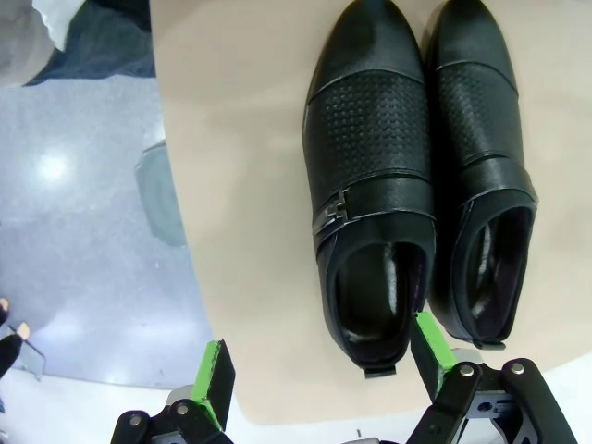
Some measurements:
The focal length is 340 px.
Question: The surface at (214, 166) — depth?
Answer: 27.2 centimetres.

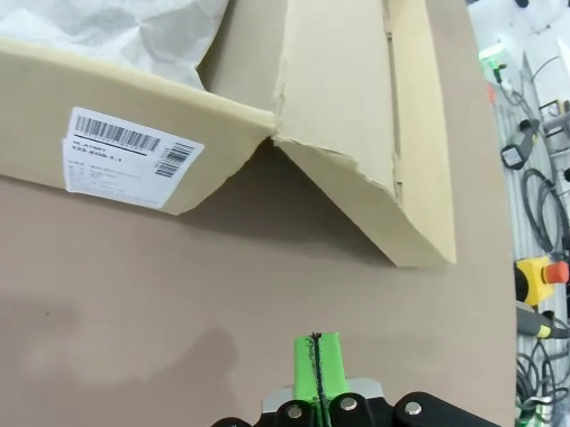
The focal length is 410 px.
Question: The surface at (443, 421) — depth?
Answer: 8.8 centimetres.

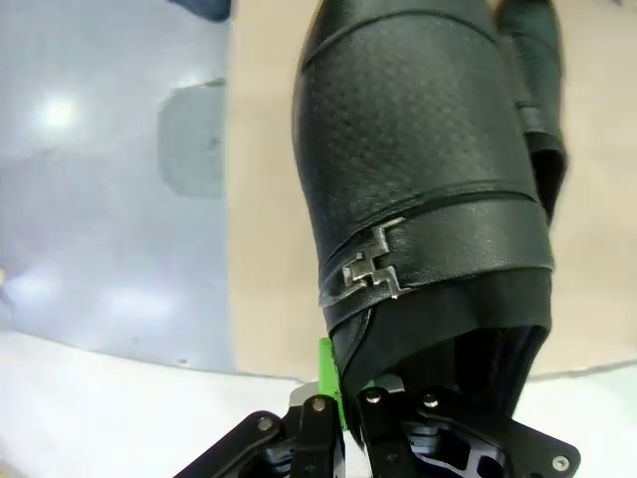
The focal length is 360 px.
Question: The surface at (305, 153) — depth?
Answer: 13.6 centimetres.

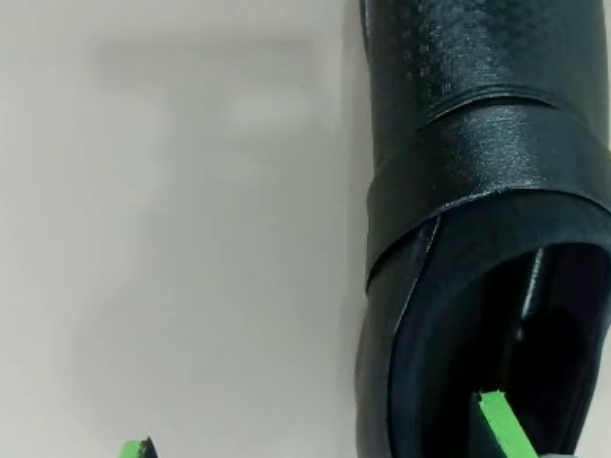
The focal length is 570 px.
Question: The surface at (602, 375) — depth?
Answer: 24.7 centimetres.

